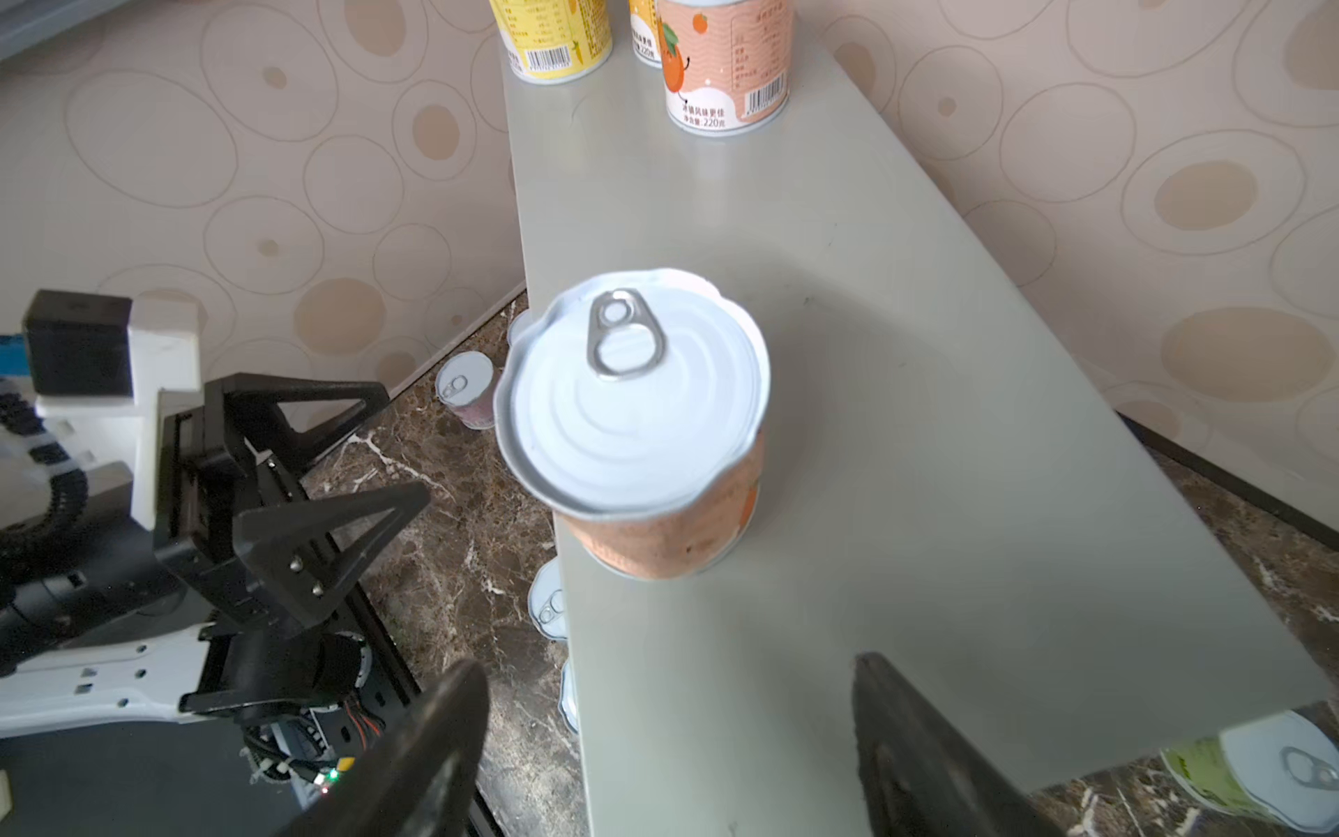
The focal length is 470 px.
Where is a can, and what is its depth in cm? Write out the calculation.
Position in the image: (630, 402)
Endpoints: (555, 511), (749, 316)
Apparent span = √((749 − 555)² + (511 − 316)²) = 275 px
True span ≈ 6.9 cm
Distance from the camera = focal length × true span ÷ apparent span = 470 × 6.9 ÷ 275 = 11.8 cm
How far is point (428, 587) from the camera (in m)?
0.530
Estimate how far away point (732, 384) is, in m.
0.120
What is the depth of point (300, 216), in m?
0.518
